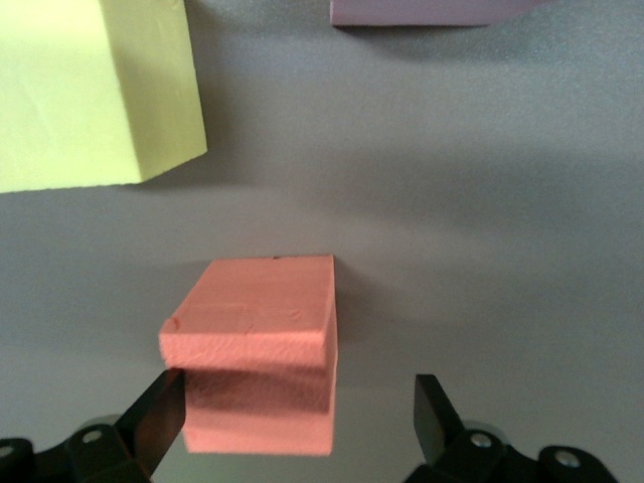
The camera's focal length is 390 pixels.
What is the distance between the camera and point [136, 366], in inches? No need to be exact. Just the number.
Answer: 9
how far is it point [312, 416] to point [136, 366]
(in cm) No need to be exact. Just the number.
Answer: 13
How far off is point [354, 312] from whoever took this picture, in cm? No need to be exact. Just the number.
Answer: 20
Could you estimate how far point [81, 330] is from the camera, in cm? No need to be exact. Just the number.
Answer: 21
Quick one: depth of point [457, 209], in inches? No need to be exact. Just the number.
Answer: 7
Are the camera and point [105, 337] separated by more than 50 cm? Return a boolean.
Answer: False
